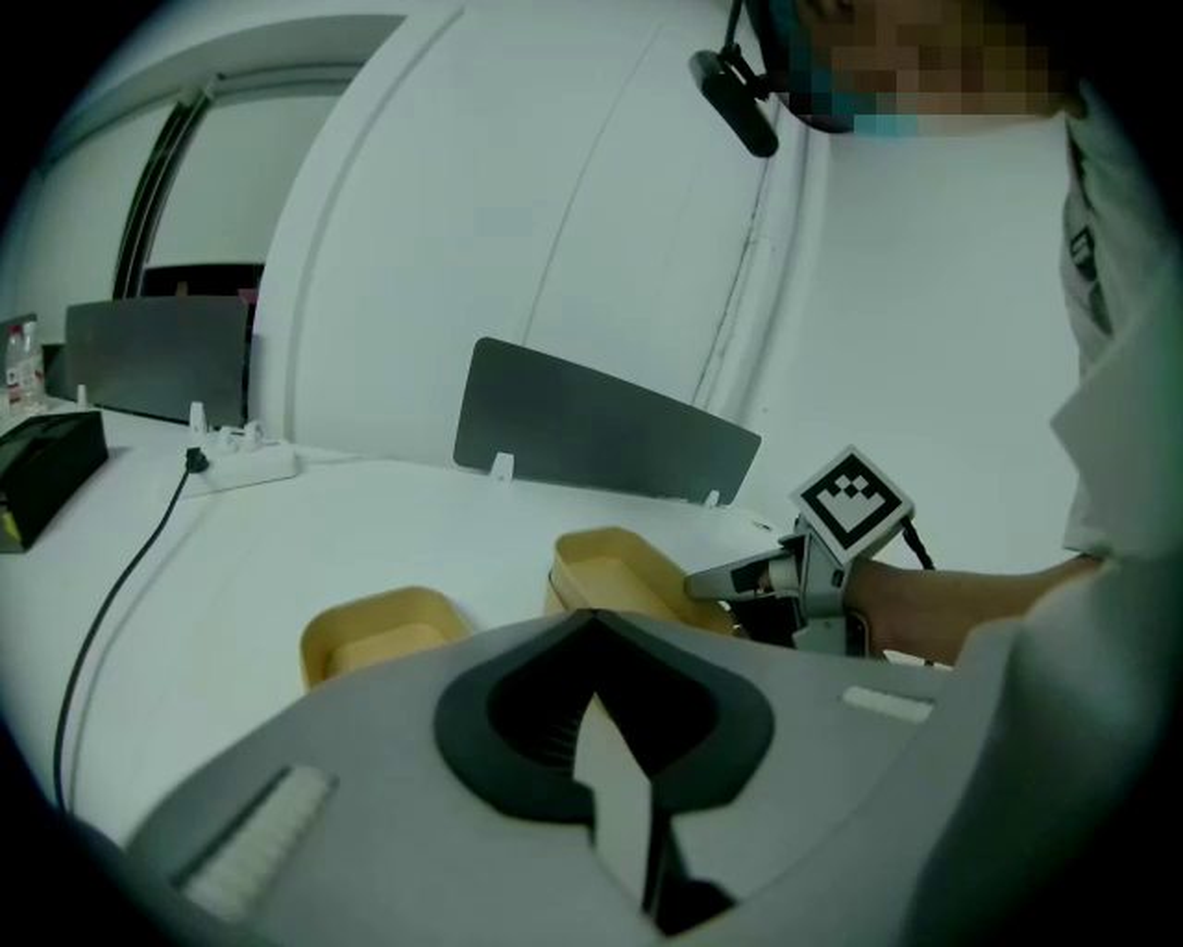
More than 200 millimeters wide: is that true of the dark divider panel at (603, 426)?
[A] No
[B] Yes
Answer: B
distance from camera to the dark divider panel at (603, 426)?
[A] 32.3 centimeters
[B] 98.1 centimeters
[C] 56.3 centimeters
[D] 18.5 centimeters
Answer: C
